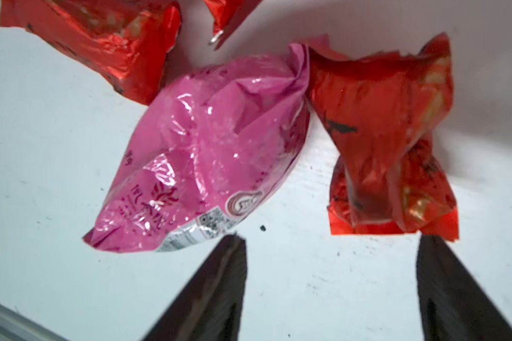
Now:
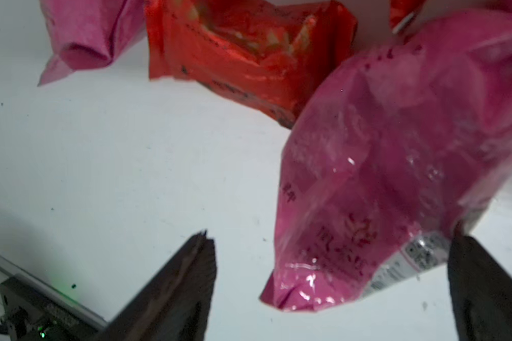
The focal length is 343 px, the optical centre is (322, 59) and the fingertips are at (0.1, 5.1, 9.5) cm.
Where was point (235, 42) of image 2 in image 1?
[76, 16]
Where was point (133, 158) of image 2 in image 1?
out of view
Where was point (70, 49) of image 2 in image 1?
out of view
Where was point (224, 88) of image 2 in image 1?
[66, 49]
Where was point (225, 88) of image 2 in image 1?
[66, 49]
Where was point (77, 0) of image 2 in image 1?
out of view
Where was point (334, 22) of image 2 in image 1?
[166, 19]
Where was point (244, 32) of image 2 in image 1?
[89, 8]
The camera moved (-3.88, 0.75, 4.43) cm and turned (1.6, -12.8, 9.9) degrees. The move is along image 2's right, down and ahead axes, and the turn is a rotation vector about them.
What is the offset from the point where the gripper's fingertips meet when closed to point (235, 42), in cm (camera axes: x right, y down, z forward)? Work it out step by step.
Match in image 1: (76, 16)
Lens distortion: small
Corrected for the turn = (76, 16) rotated by (-1.6, 12.8, -9.9) degrees = (175, 62)
Shift in x = 175 - 235 = -60 px
Pixels from centre = 175 - 322 = -147 px
Depth = (focal length * move right - pixels from centre * move ahead) / shift = (343 * (-3.88) - (-147) * 4.43) / (-60) = (-1330.84 - (-651.21)) / (-60) = -679.63 / (-60) = 11.3 cm
Right of the camera = (x - centre x) * depth / focal length = (235 - 322) * 11.3 / 343 = -2.9 cm
Down from the camera = (y - centre y) * depth / focal length = (42 - 59) * 11.3 / 343 = -0.6 cm
Offset = (right, down, depth) - fingertips = (-2.9, -0.6, 11.3) - (0.1, 5.1, 9.5) = (-3.0, -5.7, 1.8) cm
Is that point where the fingertips would close? no
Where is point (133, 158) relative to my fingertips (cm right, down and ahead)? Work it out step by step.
Match in image 1: out of view, so can't triangulate
Depth: about 21.3 cm
Right of the camera: about -11.8 cm
Down from the camera: about 5.7 cm
Offset = (right, down, depth) - fingertips = (-11.8, 5.7, 21.3) - (0.1, 5.1, 9.5) = (-11.9, 0.6, 11.8) cm
Is that point where the fingertips would close? no
